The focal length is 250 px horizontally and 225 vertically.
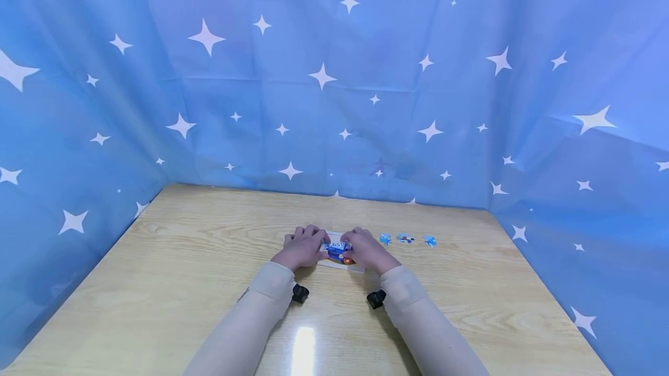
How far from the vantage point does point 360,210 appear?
714mm

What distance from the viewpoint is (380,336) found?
0.452 metres

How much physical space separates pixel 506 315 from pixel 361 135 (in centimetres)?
54.7

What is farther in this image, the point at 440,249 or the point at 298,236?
the point at 440,249

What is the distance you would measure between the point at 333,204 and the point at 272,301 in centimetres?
36.6

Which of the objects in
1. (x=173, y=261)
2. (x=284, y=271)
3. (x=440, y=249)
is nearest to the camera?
(x=284, y=271)

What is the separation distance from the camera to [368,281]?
539 mm

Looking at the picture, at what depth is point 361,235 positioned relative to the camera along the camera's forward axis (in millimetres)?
530

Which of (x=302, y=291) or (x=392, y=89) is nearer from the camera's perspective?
(x=302, y=291)

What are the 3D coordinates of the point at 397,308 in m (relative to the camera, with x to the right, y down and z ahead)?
(0.118, 0.226, 0.415)

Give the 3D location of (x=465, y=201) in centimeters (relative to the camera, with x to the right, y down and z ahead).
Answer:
(42.4, 4.8, 75.8)

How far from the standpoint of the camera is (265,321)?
1.282 feet

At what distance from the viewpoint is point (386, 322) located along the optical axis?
0.471 metres

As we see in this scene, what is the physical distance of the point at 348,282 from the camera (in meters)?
0.530

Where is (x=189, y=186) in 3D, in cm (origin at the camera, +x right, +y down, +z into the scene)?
(-39.5, -0.4, 70.7)

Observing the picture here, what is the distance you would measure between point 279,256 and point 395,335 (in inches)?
10.60

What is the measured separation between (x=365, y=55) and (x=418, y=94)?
0.510 ft

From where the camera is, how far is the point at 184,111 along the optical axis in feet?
1.757

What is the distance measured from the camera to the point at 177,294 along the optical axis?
0.465 meters

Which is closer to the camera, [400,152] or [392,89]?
[392,89]

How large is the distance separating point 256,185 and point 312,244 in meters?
0.296

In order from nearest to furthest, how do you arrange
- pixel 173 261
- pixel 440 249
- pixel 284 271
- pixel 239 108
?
1. pixel 284 271
2. pixel 173 261
3. pixel 239 108
4. pixel 440 249

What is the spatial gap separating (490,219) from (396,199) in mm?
293
